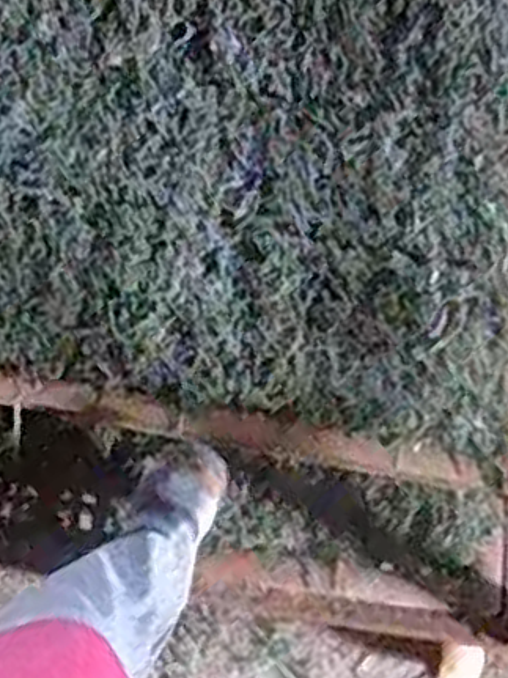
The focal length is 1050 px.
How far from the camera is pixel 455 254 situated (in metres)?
1.28

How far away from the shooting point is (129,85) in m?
1.38

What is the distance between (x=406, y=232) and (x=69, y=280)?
1.345ft

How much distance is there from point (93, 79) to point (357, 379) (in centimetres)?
54.1

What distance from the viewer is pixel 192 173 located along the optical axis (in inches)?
51.84

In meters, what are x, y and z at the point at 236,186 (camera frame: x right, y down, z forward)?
(-0.022, -0.190, 1.309)

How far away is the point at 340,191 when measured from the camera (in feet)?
4.31

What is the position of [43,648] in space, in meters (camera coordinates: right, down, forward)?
(-0.141, 0.208, 0.692)

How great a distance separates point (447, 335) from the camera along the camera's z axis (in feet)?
4.04

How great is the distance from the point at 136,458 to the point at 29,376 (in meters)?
0.16

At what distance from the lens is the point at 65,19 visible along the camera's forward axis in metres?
1.42

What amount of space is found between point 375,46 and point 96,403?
641 millimetres

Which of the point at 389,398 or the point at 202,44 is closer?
the point at 389,398

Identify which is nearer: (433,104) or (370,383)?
(370,383)

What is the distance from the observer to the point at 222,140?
135.1 centimetres

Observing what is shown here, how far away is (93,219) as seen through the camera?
1258mm

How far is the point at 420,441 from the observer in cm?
117.3

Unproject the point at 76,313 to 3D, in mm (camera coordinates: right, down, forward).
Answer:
(-207, -29, 1211)

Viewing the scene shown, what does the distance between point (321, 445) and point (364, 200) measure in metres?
0.32

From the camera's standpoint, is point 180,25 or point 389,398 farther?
point 180,25

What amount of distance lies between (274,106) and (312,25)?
15.0cm
